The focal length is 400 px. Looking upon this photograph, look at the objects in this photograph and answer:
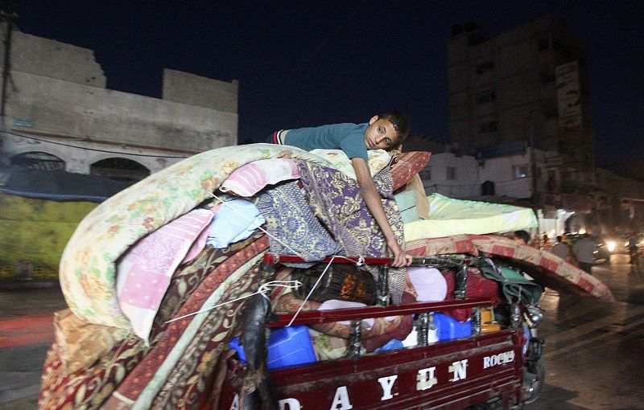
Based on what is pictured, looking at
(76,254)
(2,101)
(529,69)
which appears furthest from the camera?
(529,69)

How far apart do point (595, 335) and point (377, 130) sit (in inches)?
257

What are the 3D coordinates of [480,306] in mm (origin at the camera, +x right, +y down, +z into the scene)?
(1116, 718, 2822)

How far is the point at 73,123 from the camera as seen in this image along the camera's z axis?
13086 millimetres

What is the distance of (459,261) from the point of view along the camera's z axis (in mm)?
2689

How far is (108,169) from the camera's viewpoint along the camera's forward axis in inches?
561

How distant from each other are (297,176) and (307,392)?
108 cm

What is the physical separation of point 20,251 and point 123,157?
14.3ft

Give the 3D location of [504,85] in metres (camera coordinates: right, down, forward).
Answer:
(16.06, -10.53, 35.25)

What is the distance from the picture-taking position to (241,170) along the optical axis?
195 centimetres

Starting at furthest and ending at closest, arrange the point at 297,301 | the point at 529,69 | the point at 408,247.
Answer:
the point at 529,69, the point at 408,247, the point at 297,301

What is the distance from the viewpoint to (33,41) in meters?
12.9

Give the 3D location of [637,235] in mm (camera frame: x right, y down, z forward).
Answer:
(13708, 1348, 17406)

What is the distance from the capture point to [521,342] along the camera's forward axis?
308cm

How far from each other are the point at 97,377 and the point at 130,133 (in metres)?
14.2

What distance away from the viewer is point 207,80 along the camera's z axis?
16281mm

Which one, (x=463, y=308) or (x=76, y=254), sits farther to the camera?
(x=463, y=308)

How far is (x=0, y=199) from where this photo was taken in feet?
33.4

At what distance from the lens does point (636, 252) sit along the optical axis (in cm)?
1565

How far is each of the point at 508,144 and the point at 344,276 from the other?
89.5ft

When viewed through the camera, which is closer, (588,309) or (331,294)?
(331,294)

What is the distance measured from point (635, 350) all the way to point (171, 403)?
6845 mm

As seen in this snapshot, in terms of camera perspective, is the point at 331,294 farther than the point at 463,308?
No
